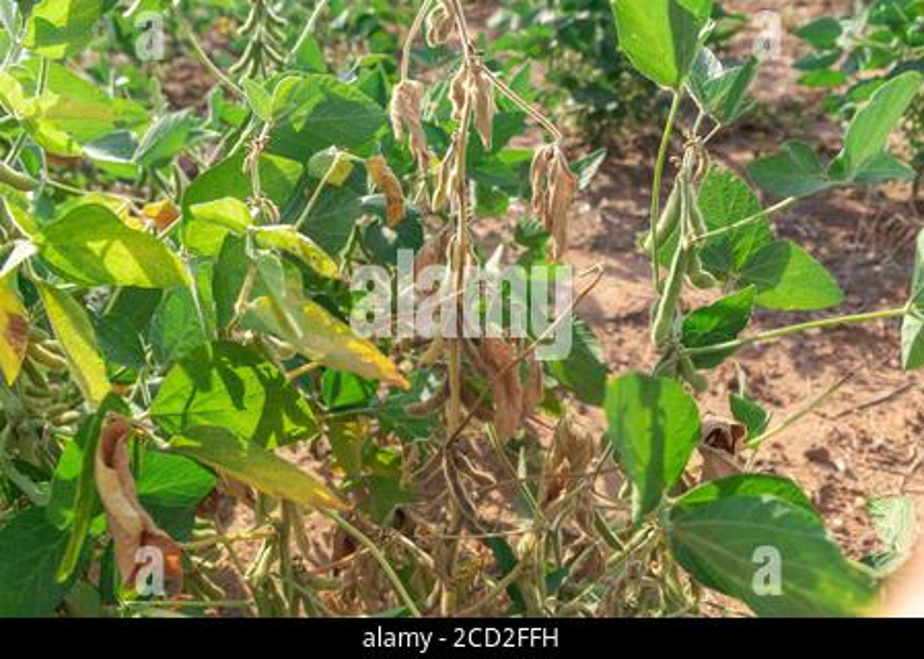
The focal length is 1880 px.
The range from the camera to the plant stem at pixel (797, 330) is 862 mm.
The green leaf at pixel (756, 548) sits 717 mm from the camera.
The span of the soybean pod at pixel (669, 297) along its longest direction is 50 mm.
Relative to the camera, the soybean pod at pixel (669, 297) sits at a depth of 840 mm.
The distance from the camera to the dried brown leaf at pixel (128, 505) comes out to 724 mm.
